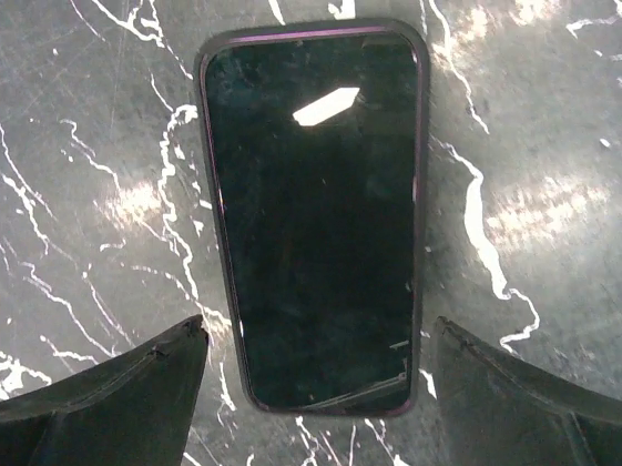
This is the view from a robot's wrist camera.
Query: Could you work out how far sideways the hand must move to line up with the phone case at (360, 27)? Measure in inches.
Result: 0.5 inches to the right
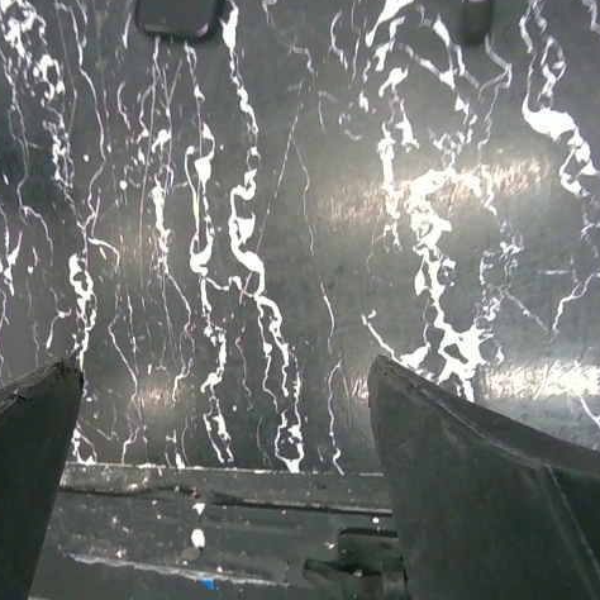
Query: Could you work out how far sideways the hand must move to line up with the phone at (185, 17)?
[a] 1.3 inches to the left [b] 1.3 inches to the right
Result: [a] 1.3 inches to the left
